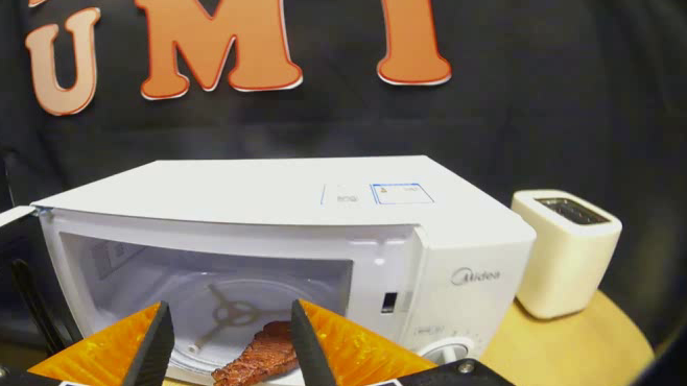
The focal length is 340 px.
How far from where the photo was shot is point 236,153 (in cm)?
70.2

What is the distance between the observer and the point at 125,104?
64.4cm

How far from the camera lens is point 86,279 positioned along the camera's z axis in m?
0.26

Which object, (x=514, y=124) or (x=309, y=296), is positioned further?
(x=514, y=124)

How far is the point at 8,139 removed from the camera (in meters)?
0.57

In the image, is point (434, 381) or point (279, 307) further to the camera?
point (279, 307)

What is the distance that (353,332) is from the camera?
12.2cm

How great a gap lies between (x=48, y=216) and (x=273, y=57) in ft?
1.89

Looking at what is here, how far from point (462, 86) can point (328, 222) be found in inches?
23.84

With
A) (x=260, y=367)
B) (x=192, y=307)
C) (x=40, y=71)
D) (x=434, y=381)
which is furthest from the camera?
(x=40, y=71)

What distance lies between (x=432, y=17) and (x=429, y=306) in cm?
68.7

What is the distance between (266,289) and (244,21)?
2.008ft

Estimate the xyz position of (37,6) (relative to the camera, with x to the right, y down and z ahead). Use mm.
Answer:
(-807, -597, 493)

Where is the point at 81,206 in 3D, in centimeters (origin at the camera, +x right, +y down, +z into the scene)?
(-21.9, 1.9, 22.3)

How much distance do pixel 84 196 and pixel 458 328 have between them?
1.142 ft

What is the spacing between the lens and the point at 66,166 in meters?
0.65

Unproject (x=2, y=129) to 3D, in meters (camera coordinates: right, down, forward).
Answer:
(-0.925, -0.179, 0.552)

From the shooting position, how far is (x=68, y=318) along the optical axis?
230 millimetres

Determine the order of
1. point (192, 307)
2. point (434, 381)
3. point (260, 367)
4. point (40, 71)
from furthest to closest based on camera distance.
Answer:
point (40, 71)
point (192, 307)
point (260, 367)
point (434, 381)

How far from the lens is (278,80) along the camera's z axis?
0.66 metres

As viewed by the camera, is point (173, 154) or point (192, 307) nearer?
point (192, 307)

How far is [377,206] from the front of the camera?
0.843ft

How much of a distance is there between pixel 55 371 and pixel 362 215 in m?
0.20
